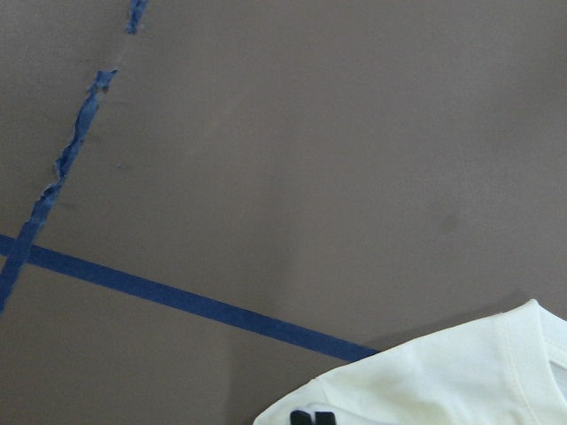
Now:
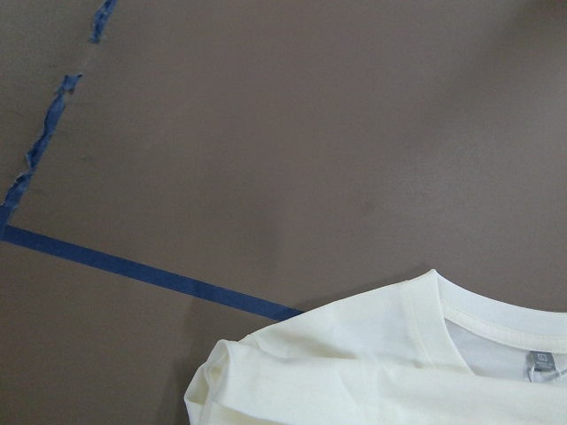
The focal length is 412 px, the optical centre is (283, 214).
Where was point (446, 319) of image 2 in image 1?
[551, 361]
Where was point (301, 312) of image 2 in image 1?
[375, 351]
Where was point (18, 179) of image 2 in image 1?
[45, 191]
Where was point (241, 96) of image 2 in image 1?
[298, 92]
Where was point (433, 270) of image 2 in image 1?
[533, 300]
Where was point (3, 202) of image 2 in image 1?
[28, 218]
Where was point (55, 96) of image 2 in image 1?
[87, 94]
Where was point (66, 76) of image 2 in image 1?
[100, 72]
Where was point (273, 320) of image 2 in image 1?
[341, 361]
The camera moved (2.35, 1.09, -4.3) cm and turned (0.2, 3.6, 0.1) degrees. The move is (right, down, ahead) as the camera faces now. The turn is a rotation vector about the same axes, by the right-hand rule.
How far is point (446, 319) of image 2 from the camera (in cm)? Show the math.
Same point in image 1: (551, 361)
Lens distortion: small
With the camera's turn undone = (551, 361) rotated by (-0.2, -3.6, -0.1) degrees = (516, 357)
Shift in x = 516 - 446 = 70 px
Pixels from centre = 516 - 283 = 233 px
Depth = (focal length * move right - pixels from centre * move ahead) / shift = (412 * 2.35 - 233 * (-4.3)) / 70 = (968.2 - (-1001.9)) / 70 = 1970.1 / 70 = 28.1 cm
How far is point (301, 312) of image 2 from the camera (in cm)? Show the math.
Same point in image 1: (375, 351)
Lens distortion: small
With the camera's turn undone = (375, 351) rotated by (-0.2, -3.6, -0.1) degrees = (348, 351)
Shift in x = 348 - 301 = 47 px
Pixels from centre = 348 - 283 = 65 px
Depth = (focal length * move right - pixels from centre * move ahead) / shift = (412 * 2.35 - 65 * (-4.3)) / 47 = (968.2 - (-279.5)) / 47 = 1247.7 / 47 = 26.5 cm
